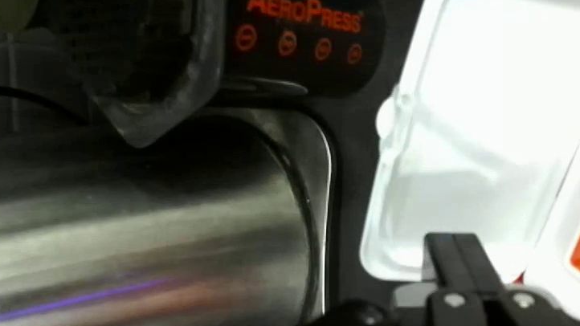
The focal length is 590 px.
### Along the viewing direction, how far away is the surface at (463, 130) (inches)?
around 7.1 inches

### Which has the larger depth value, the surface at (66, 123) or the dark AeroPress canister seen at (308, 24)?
the surface at (66, 123)

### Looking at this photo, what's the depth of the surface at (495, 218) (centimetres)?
around 19.4 centimetres

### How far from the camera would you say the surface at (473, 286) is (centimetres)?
around 13.0 centimetres

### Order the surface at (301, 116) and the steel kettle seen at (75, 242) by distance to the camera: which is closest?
the steel kettle seen at (75, 242)

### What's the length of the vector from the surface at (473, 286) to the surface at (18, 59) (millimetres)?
around 334 millimetres

